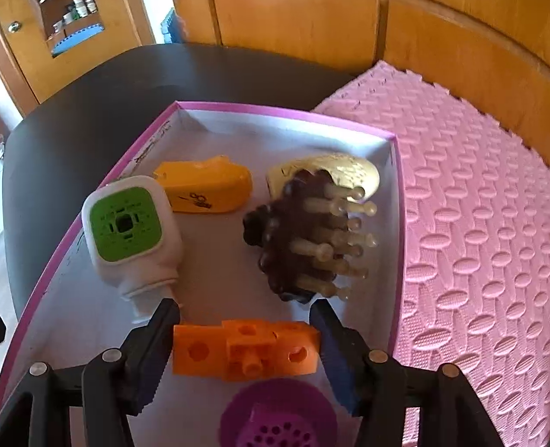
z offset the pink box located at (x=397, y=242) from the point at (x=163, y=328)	43 millimetres
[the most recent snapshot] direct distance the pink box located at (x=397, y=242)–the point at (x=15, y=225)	415 millimetres
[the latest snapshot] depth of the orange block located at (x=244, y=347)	92 millimetres
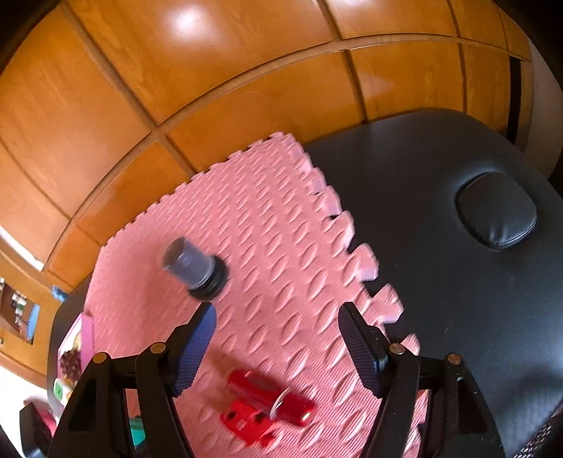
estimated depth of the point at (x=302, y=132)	397 millimetres
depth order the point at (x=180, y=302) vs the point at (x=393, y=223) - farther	The point at (x=180, y=302)
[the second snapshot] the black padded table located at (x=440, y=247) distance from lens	177 millimetres
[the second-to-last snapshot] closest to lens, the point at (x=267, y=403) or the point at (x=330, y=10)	The point at (x=267, y=403)
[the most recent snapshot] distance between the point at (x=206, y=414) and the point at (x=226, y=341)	79 millimetres
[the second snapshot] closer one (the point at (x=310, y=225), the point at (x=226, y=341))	The point at (x=226, y=341)
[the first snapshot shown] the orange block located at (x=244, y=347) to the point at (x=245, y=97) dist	319 millimetres
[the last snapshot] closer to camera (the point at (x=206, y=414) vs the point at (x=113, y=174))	The point at (x=206, y=414)
